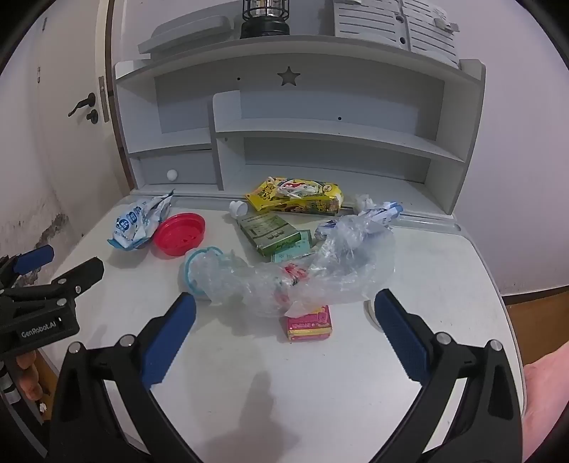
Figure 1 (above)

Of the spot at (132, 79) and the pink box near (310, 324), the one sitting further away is the spot at (132, 79).
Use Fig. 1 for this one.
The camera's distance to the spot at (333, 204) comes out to 0.34 m.
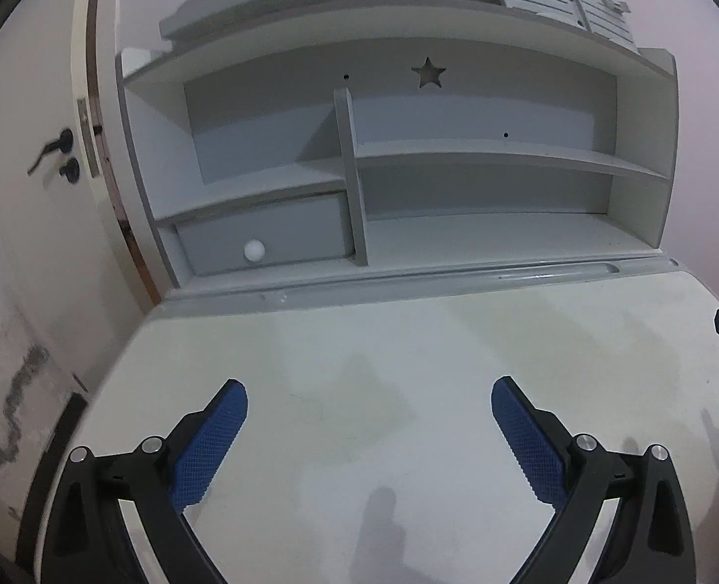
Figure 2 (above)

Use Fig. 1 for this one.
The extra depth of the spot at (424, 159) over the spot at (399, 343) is 0.37 m.
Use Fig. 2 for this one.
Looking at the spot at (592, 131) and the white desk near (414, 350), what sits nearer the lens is the white desk near (414, 350).
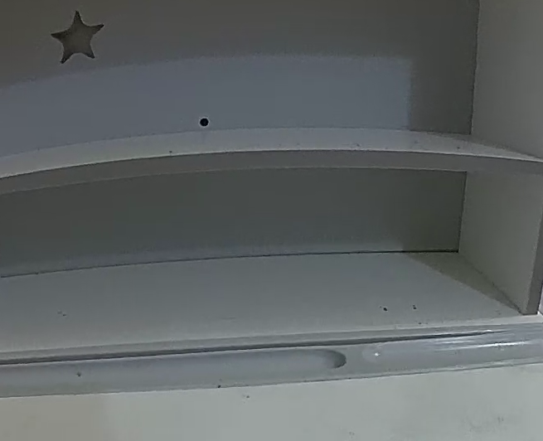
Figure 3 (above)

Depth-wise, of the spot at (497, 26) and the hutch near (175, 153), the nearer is the hutch near (175, 153).
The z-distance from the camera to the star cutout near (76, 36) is 0.43 m.
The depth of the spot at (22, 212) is 0.47 m.
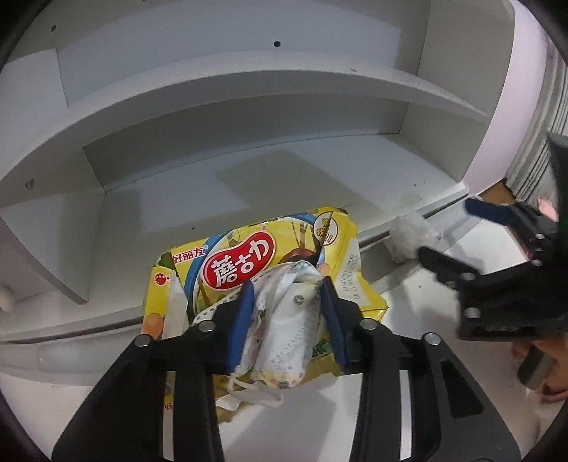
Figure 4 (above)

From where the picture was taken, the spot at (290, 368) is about 0.08 m away.
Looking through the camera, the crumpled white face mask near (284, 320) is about 0.10 m away.
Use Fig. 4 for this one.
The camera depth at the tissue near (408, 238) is 0.14 m.
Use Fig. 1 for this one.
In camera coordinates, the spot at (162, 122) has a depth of 0.48 m.
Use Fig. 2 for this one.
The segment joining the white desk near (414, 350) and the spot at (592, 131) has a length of 0.50 m.
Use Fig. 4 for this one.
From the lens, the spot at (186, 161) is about 0.23 m away.
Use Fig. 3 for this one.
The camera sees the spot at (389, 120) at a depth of 0.46 m.
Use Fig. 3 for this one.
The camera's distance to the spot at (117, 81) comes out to 0.44 m.
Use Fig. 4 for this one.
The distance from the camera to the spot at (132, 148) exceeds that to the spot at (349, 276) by 0.05 m.
